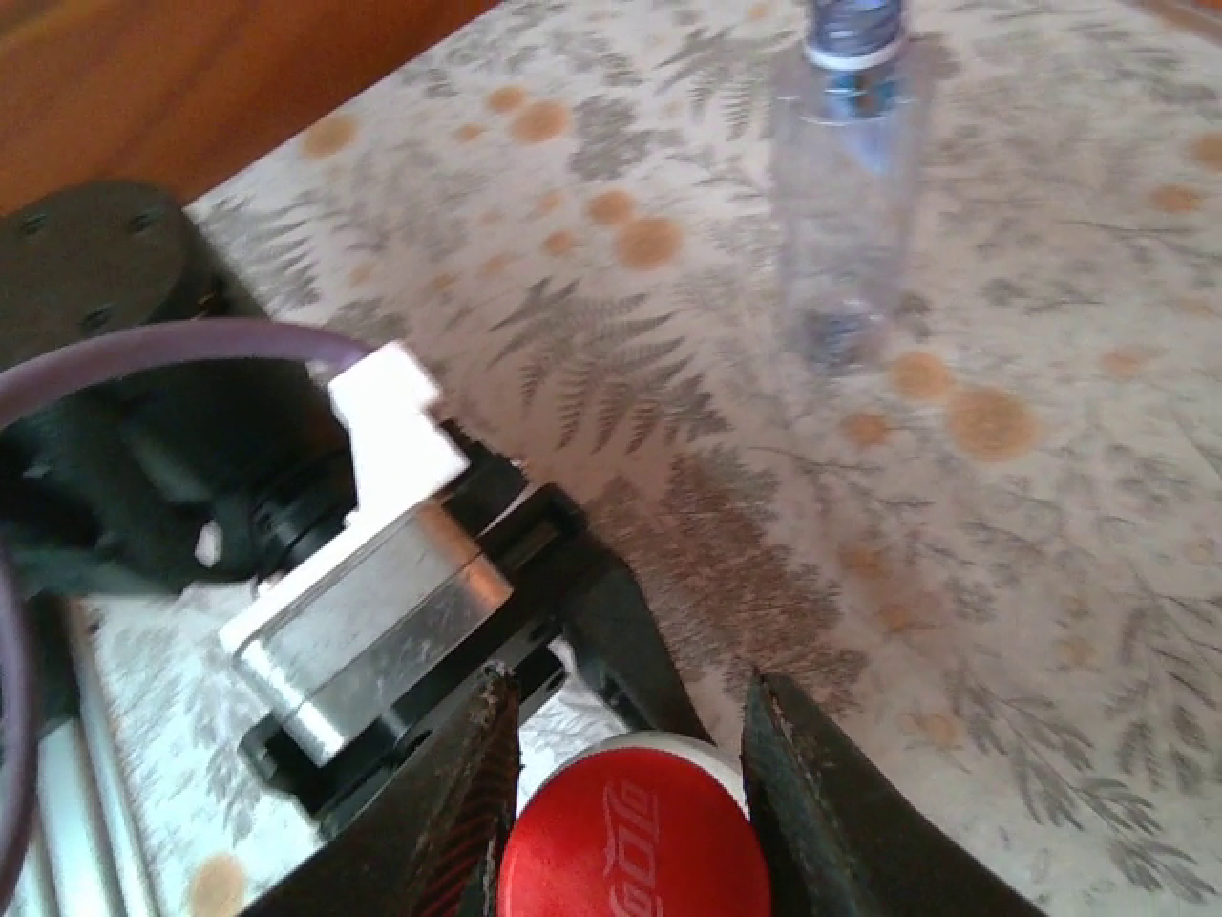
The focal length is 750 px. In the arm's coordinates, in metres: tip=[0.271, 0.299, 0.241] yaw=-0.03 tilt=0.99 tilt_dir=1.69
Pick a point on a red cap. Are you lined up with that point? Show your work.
Red cap: pixel (631, 858)
Spot straight below the gripper: (750, 820)
Error right in the picture ≈ 0.003 m
Error up in the picture ≈ -0.017 m
Picture right, in the arm's axes = (cos(yaw), sin(yaw)) = (cos(-0.03), sin(-0.03)) = (1.000, -0.030)
Picture up, in the arm's axes = (-sin(yaw), cos(yaw)) = (0.030, 1.000)
Move = error right × picture right + error up × picture up = 0.003 × (1.000, -0.030) + (-0.017) × (0.030, 1.000) = (0.002, -0.017) m
Goal = tip + move = (0.271, 0.299) + (0.002, -0.017) = (0.273, 0.282) m
Length of the move = √(0.002² + (-0.017)²) = 0.017 m
Lined up (within 0.02 m)? 0.017 < 0.02, so yes
